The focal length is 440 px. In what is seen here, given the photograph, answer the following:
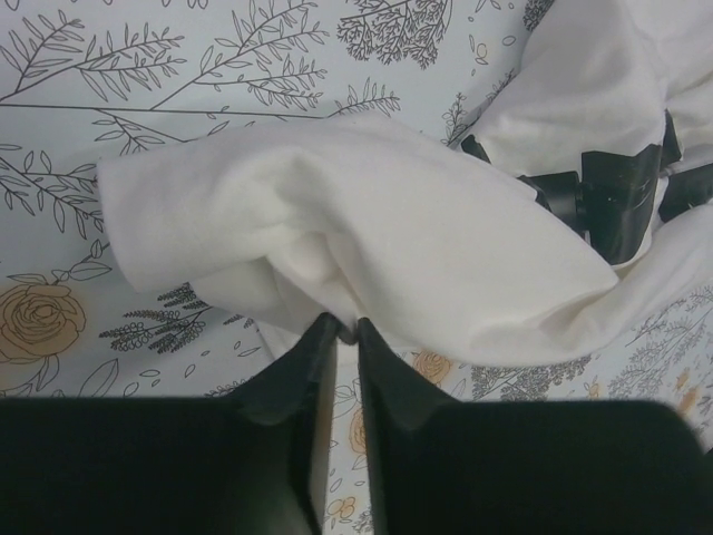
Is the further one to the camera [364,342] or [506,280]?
[506,280]

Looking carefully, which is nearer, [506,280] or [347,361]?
[506,280]

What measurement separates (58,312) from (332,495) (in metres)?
0.159

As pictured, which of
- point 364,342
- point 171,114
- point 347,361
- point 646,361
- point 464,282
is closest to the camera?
point 364,342

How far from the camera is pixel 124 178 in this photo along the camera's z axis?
0.406 feet

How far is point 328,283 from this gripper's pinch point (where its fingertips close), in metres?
0.015

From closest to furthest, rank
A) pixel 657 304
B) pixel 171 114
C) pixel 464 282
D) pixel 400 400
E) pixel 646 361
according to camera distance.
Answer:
pixel 400 400
pixel 171 114
pixel 464 282
pixel 657 304
pixel 646 361

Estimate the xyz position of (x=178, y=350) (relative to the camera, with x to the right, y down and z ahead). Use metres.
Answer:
(-0.064, 0.030, 0.166)

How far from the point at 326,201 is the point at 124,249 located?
58 millimetres

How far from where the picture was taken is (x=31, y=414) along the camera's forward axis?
3.3 centimetres

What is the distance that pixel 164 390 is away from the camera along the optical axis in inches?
6.61

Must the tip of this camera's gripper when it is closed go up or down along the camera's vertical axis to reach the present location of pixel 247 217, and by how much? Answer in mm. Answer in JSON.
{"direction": "up", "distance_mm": 34}

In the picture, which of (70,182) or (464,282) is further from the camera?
(464,282)

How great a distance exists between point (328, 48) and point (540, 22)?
0.328ft

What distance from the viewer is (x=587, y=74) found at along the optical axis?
0.172 metres

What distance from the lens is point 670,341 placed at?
1.164 feet

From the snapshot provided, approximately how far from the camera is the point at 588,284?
20.3 cm

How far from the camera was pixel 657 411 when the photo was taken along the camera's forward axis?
1.30 inches

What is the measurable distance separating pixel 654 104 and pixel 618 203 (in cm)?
4.2

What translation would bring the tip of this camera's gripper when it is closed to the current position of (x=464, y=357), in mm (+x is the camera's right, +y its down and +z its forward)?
(46, 15, 18)

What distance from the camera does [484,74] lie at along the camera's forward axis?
0.195 m

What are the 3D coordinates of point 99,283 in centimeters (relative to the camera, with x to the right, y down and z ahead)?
(-8.4, 0.4, 14.7)

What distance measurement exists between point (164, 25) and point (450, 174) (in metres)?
0.105

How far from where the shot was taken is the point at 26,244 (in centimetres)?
13.4

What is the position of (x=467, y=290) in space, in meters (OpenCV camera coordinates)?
(0.045, 0.007, 0.165)

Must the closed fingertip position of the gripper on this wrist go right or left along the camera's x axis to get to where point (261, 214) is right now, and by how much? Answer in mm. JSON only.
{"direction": "left", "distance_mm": 24}

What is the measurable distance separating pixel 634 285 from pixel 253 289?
0.621 ft
